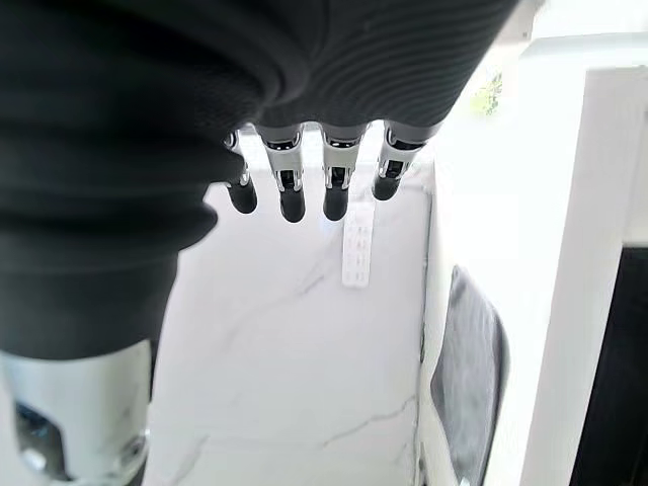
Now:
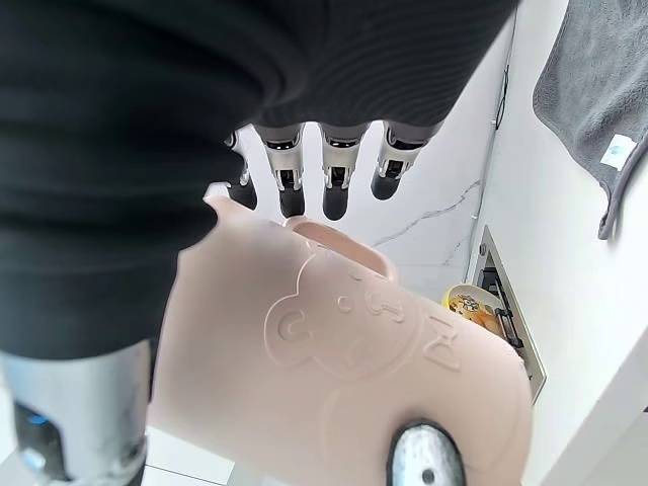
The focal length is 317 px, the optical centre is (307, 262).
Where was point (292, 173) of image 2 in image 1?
on the gripper
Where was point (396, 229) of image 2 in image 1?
[349, 427]
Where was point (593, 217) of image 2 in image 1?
out of view
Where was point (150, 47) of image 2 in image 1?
on the gripper
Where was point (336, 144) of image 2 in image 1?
on the gripper
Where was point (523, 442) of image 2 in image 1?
out of view
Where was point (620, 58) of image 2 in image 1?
[466, 408]
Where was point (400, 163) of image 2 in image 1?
on the gripper
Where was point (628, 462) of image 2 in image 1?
out of view
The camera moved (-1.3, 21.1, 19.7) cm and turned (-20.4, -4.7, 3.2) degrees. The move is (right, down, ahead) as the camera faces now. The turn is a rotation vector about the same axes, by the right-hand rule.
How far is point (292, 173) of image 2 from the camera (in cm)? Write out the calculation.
Match in image 1: it moves with the camera, so can't triangulate
Depth by eye ≈ 14.7 cm
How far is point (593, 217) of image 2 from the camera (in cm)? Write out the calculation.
Match in image 1: out of view, so can't triangulate
Depth by eye ≈ 31.9 cm
